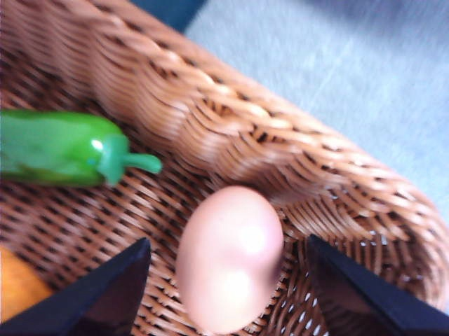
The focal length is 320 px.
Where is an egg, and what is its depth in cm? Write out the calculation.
Pixel: (231, 244)
Opposite edges: (178, 251), (280, 268)
Size in pixels = √((280 - 178)² + (268 - 251)²) = 103 px
True size ≈ 4.3 cm
Distance = focal length · true size / size in pixels = 320 · 4.3 / 103 = 13.4 cm
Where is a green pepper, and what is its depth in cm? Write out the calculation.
Pixel: (66, 148)
Opposite edges: (79, 186), (82, 114)
Size in pixels = √((82 - 79)² + (186 - 114)²) = 72 px
True size ≈ 2.9 cm
Distance = focal length · true size / size in pixels = 320 · 2.9 / 72 = 12.9 cm
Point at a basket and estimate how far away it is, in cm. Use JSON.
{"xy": [94, 56], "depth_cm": 12.8}
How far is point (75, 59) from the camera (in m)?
0.134
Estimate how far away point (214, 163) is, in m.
0.150
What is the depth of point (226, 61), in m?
0.173
